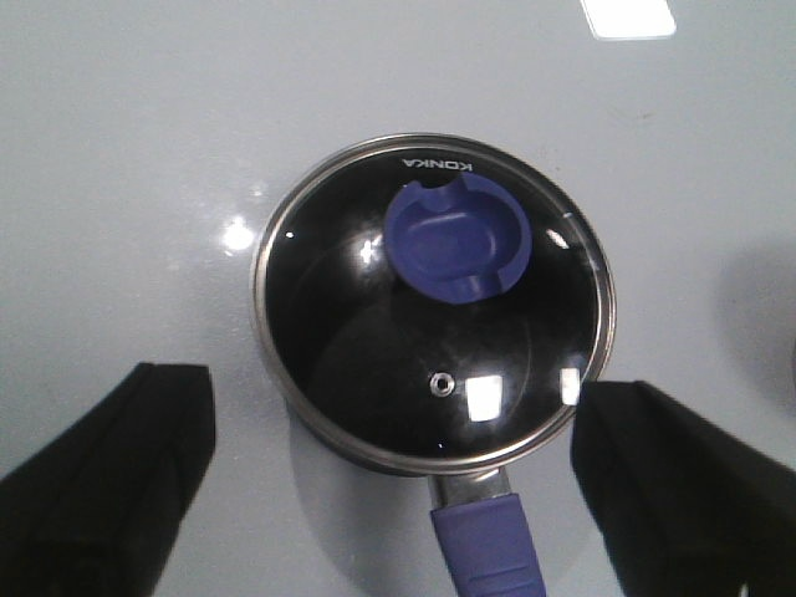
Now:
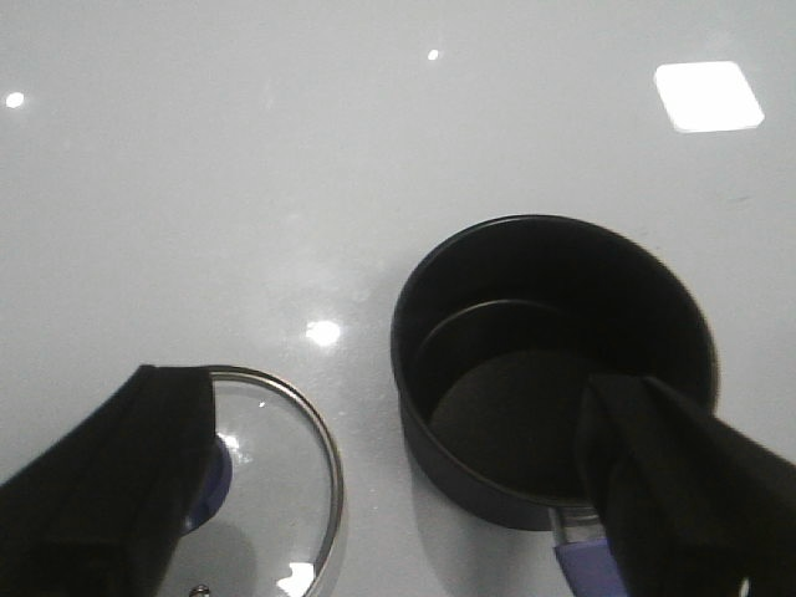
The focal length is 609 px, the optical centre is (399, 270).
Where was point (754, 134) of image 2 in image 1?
[664, 45]
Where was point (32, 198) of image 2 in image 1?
out of view
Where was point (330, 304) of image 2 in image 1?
[198, 232]
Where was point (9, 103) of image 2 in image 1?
out of view
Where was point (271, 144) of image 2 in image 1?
[125, 37]
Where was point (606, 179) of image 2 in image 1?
[511, 91]
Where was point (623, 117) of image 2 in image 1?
[533, 20]
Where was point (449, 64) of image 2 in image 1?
out of view
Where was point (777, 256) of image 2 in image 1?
[679, 179]
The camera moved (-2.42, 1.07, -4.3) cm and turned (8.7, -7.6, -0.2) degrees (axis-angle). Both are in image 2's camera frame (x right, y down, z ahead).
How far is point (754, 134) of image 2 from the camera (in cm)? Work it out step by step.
Match in image 1: (664, 45)
Lens distortion: small
Without the rotation = (664, 45) rotated by (-8.7, 7.6, 0.2) degrees = (753, 135)
Parallax in x = 753 - 754 = -1 px, too small to triangulate
Depth: about 52.8 cm
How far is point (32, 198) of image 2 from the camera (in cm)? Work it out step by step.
Match in image 1: out of view, so can't triangulate
Depth: about 48.9 cm
